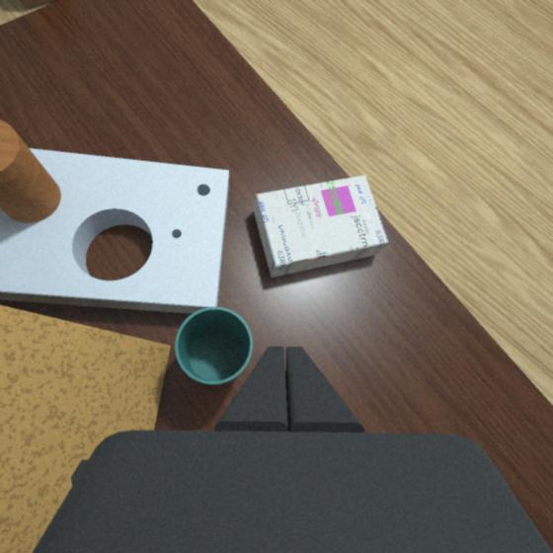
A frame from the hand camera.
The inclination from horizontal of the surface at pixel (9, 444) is 51 degrees.
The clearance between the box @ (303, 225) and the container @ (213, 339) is 4.1 centimeters.
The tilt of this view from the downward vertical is 18 degrees.
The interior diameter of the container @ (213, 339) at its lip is 3.4 centimeters.
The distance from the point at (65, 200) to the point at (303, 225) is 13.9 centimeters.
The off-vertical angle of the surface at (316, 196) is 90 degrees.
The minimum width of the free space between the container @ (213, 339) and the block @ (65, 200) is 0.6 centimeters.
